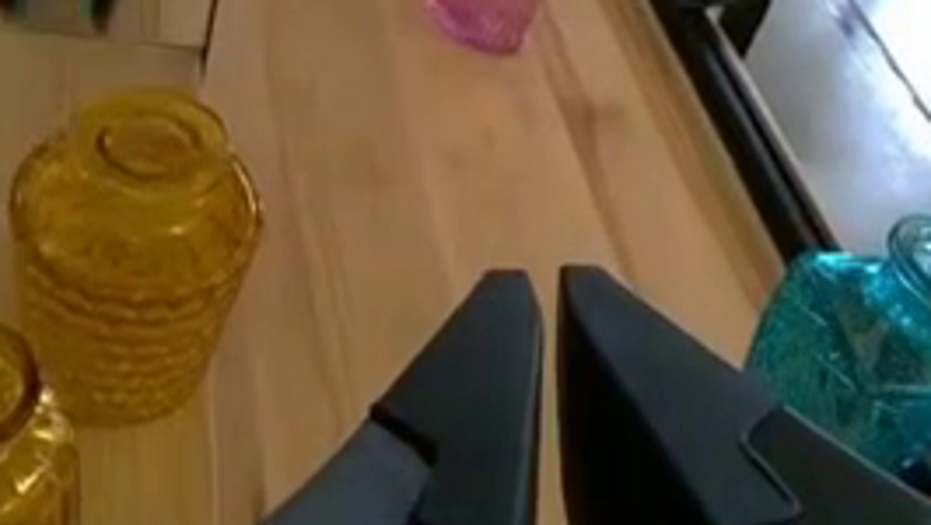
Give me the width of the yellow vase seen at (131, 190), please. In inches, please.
2.6 in

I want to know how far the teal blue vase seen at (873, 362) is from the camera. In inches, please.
16.5 in

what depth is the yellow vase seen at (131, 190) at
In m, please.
0.317 m

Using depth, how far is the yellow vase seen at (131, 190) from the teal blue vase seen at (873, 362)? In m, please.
0.274 m

